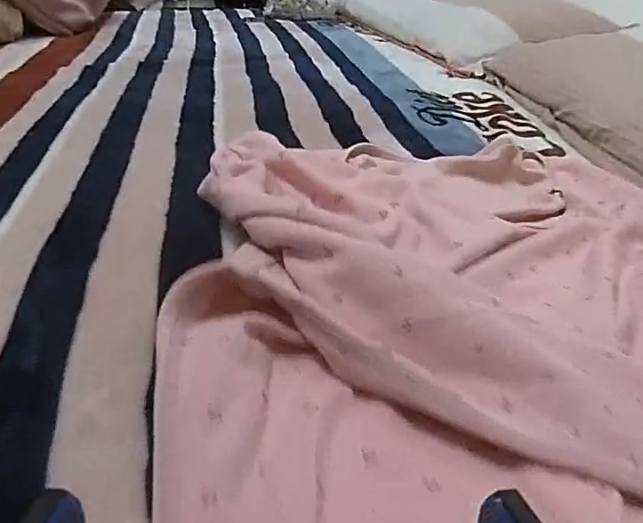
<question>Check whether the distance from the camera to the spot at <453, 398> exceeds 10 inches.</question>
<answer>No</answer>
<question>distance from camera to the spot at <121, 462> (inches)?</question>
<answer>Roughly 6.5 inches</answer>
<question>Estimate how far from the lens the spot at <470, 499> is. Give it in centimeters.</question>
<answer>Roughly 16.8 centimeters</answer>
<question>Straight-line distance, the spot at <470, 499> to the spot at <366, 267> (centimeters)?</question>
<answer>Roughly 11.0 centimeters</answer>
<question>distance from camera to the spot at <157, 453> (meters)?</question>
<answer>Roughly 0.166 meters</answer>
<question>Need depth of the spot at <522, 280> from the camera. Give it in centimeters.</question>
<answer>Roughly 29.2 centimeters</answer>
